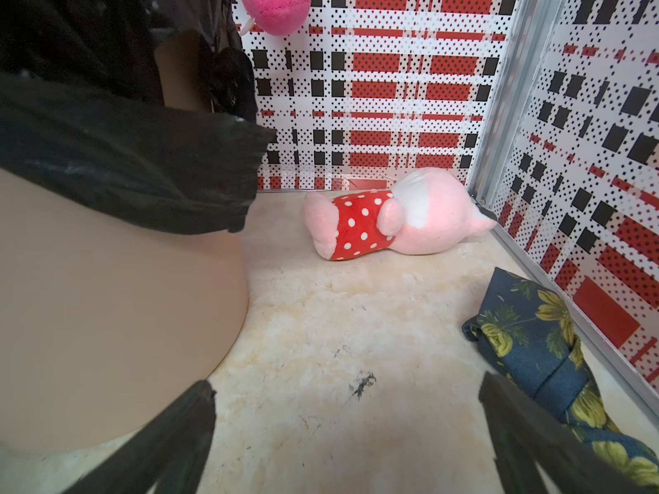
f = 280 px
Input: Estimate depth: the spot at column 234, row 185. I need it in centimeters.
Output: roughly 12.8 centimeters
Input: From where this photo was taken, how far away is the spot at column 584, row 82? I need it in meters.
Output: roughly 0.300 meters
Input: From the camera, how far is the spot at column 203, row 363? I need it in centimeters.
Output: roughly 22.3 centimeters
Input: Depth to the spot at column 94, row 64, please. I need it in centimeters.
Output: roughly 9.3 centimeters
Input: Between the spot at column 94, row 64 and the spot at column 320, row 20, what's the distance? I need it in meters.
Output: roughly 0.365 meters
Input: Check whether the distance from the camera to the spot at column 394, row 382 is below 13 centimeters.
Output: nope
